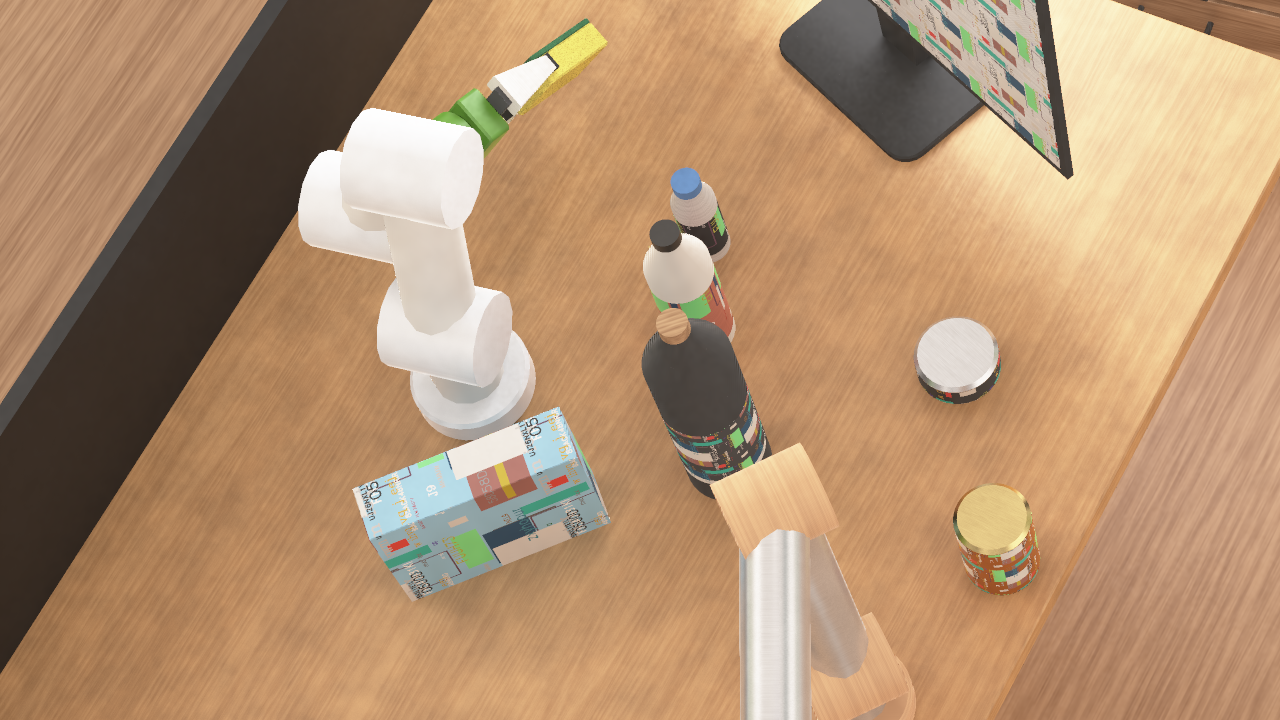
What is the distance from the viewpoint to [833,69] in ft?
10.788

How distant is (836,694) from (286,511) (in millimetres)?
660

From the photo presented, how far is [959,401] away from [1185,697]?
0.821 meters

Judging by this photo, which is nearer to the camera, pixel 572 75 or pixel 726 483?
pixel 726 483

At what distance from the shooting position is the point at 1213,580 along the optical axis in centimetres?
379.7

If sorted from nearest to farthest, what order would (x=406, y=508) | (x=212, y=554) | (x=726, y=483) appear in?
(x=726, y=483), (x=406, y=508), (x=212, y=554)

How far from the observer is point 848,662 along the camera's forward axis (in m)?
2.846

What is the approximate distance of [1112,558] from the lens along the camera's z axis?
383.6cm

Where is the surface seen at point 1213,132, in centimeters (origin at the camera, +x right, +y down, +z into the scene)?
(58.8, -23.3, 317.7)

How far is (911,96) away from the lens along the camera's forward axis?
10.678 ft

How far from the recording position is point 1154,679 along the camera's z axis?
3.757m

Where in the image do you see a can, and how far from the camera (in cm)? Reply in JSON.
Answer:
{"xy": [957, 360], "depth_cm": 308.1}

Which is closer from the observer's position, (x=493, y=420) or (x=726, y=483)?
(x=726, y=483)

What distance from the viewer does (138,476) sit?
324.7 centimetres

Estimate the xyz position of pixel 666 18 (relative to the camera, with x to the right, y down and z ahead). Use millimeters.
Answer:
(29, -372, 3370)

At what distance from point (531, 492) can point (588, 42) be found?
0.500m

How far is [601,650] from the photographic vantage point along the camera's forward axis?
3.057 metres

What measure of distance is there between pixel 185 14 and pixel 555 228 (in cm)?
137.9
